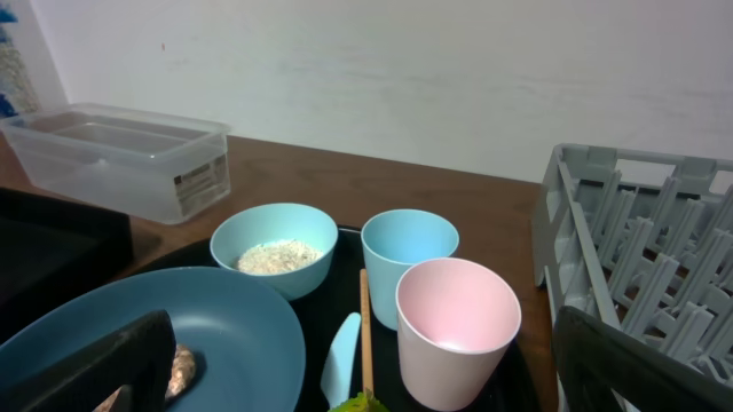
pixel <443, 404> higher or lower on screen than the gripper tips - Lower.
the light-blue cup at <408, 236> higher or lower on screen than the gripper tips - Higher.
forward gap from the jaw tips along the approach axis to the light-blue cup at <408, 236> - 8.4in.
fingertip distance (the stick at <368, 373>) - 7.8in.
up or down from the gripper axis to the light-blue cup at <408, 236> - Down.
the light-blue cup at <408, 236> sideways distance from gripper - Right 1.5in.
